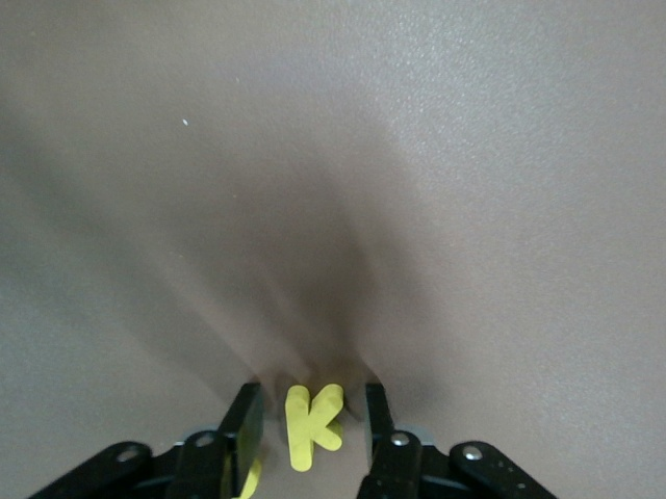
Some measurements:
The camera depth at the surface at (290, 161) is 13 cm.
The surface at (309, 192) lies at roughly 14 cm from the camera.
Measured in 3D, the distance from the surface at (290, 161) to the surface at (228, 80) is 3 cm.
Looking through the camera, the surface at (72, 42) is about 12 cm away.
The depth of the surface at (237, 104) is 13 cm.
Taking depth into account, the surface at (286, 155) and the surface at (72, 42) are 7 cm apart.
Measured point to point, the surface at (309, 192) and the surface at (643, 317) are 13 cm apart.
From the lens, the surface at (286, 155) is about 13 cm away.
